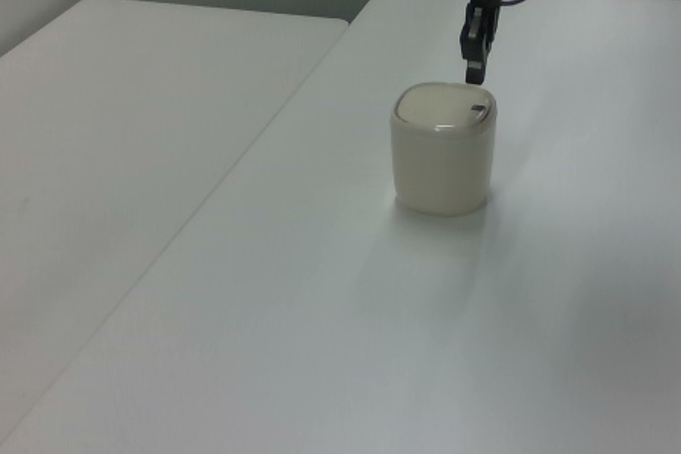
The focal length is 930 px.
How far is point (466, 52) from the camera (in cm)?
109.8
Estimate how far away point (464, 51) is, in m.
1.095
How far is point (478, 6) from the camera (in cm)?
106.2
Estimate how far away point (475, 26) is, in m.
1.063
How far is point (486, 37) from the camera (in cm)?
110.4
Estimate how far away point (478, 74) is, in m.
1.139
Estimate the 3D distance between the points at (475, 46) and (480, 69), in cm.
6.0
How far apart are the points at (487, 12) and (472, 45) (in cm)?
4.0
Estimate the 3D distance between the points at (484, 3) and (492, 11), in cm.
2.6
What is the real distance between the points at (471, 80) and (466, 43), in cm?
8.2
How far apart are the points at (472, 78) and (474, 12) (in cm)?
10.0
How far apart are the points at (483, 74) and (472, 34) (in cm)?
9.3
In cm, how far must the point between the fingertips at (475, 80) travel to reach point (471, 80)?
1.5
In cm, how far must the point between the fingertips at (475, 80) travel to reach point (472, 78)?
1.7
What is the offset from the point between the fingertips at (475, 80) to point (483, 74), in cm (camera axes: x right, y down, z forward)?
0.7, -0.5, -1.7
